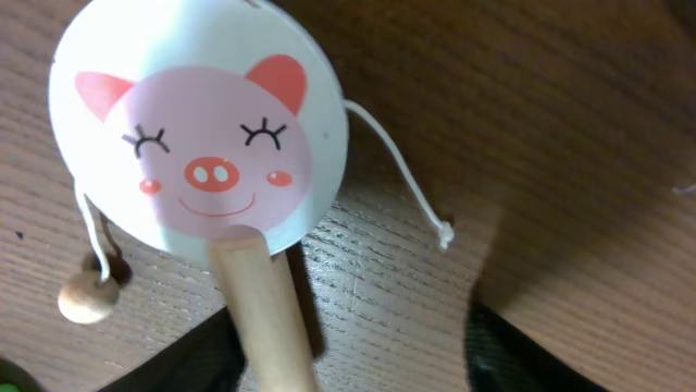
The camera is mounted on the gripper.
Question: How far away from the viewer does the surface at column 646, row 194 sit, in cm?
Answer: Its depth is about 7.7 cm.

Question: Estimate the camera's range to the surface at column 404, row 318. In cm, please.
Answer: 9.6 cm.

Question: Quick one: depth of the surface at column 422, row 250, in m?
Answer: I'd estimate 0.085 m.

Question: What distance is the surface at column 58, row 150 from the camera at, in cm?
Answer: About 7.2 cm.

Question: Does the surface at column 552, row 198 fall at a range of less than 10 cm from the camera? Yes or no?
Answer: Yes

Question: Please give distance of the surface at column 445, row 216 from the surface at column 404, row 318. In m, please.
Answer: About 0.034 m.

